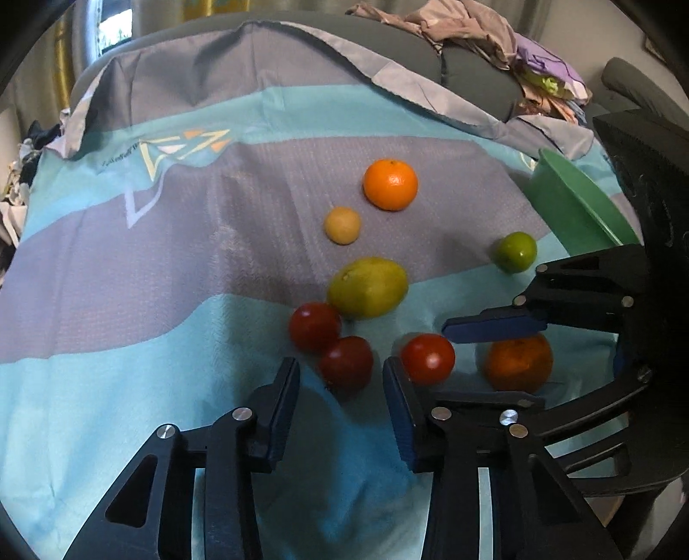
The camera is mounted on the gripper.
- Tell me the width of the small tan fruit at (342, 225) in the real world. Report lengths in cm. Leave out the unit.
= 2.6
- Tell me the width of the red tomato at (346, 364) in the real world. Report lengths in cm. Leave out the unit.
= 2.6
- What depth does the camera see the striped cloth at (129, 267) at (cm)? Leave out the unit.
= 14.7
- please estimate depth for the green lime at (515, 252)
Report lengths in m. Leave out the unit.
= 0.179
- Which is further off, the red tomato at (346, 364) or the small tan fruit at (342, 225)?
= small tan fruit
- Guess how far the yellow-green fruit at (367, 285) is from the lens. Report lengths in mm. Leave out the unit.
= 135
